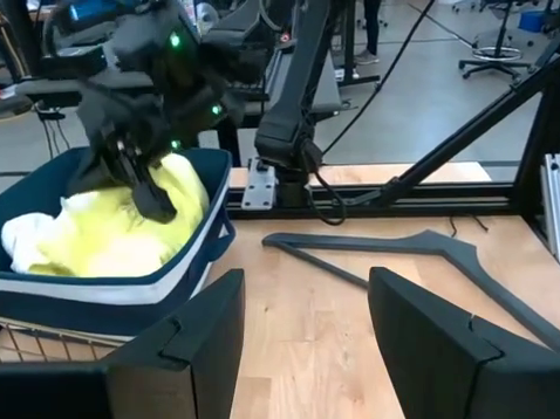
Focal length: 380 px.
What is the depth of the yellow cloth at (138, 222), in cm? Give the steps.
Actual size ≈ 21.3 cm
Endpoints: (30, 270), (206, 193)
Size in the image = √((206 − 30)² + (270 − 193)²) = 192 px
Distance = focal length × actual size ÷ size in the image = 380 × 21.3 ÷ 192 = 42.2 cm
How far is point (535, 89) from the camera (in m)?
0.486
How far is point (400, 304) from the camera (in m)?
0.084
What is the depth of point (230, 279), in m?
0.097
